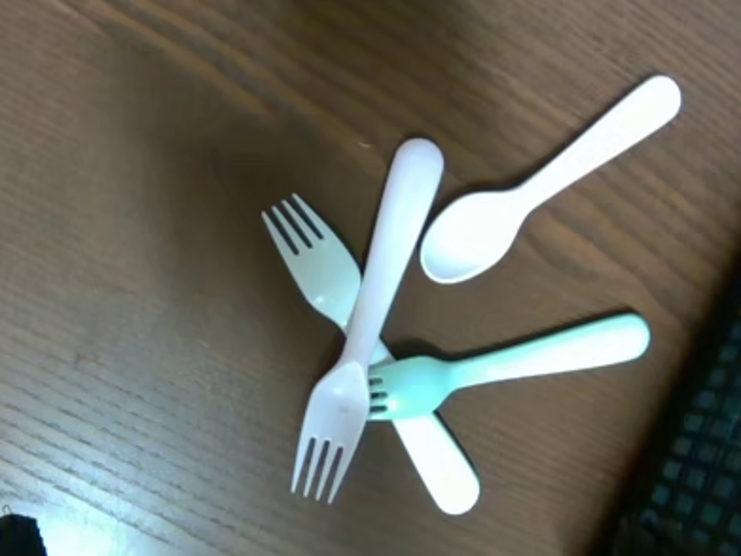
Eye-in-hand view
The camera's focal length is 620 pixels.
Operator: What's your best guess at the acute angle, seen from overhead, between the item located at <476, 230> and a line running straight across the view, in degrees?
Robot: 37
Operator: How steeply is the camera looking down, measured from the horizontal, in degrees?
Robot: 73
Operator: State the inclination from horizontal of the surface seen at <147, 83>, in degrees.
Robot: 0
